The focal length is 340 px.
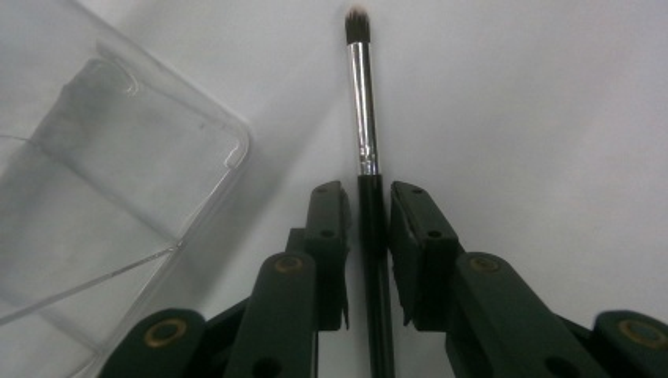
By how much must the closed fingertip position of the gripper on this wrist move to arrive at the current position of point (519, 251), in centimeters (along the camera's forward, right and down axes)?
(0.2, 5.3, 1.4)

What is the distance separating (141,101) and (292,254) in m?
0.07

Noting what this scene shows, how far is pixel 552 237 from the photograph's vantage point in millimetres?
115

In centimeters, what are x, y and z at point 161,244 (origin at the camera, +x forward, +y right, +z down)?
(10.8, -5.5, 1.8)

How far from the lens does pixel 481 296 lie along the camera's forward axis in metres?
0.06

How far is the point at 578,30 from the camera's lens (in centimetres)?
11.3

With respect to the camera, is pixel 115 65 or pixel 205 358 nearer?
pixel 205 358

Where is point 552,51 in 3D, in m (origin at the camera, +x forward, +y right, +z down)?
(0.113, 0.073, -0.046)

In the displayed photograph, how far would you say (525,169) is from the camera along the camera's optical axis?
114 mm

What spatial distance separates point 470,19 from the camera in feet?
0.37

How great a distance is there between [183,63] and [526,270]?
13.2cm

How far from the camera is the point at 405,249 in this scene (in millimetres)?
78

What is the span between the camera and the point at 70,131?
10.6 cm

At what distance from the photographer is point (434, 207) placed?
0.08 metres

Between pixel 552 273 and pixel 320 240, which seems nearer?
pixel 320 240

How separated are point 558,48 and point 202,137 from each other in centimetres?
12.1

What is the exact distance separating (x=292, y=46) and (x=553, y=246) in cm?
11.0

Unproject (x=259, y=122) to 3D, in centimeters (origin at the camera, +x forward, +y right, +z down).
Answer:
(11.0, -2.4, -2.2)

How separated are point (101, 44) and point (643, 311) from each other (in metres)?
0.20

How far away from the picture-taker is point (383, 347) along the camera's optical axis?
0.10 metres

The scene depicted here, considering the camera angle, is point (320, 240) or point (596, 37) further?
point (596, 37)

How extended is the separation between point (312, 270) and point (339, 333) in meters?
0.06

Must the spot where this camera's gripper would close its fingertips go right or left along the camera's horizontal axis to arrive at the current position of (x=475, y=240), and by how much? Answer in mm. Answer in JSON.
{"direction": "right", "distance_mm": 38}

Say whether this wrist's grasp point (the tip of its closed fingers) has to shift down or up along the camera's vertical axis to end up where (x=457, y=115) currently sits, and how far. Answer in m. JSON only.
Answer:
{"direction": "up", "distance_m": 0.032}

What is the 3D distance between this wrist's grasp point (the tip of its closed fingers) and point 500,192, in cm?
4.6
